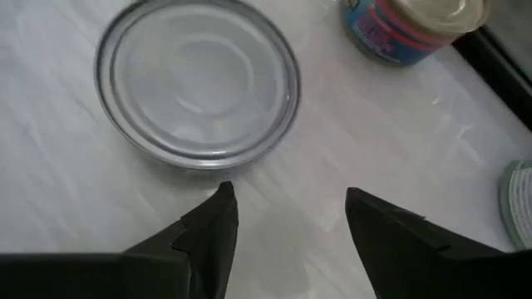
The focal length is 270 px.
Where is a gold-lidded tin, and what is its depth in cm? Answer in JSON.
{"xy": [416, 24], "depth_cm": 16.2}
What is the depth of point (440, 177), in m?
0.18
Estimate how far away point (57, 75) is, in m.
0.14
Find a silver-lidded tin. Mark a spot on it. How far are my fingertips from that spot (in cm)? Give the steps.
Where the fingertips would meet: pixel (295, 197), depth: about 10.9 cm
Silver-lidded tin: pixel (198, 83), depth: about 12.4 cm
Forward = object depth - fingertip depth = 12.4 - 10.9 = 1.5 cm
Right of the fingertips: about -4.3 cm
Down from the fingertips: about -5.0 cm
Total distance = sqrt(forward^2 + right^2 + down^2) = sqrt(1.5^2 + (-4.3)^2 + (-5.0)^2) = 6.8 cm
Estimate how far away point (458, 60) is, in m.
0.22
